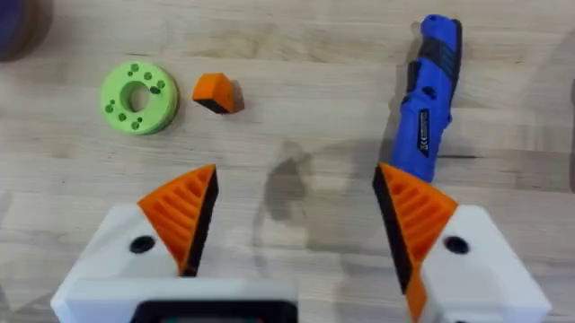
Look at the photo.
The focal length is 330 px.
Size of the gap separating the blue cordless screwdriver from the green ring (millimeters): 254 mm
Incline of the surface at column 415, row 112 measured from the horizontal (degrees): 24°
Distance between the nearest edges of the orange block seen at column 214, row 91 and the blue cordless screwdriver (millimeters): 183 mm
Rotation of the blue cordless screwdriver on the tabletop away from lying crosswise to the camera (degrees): 77°
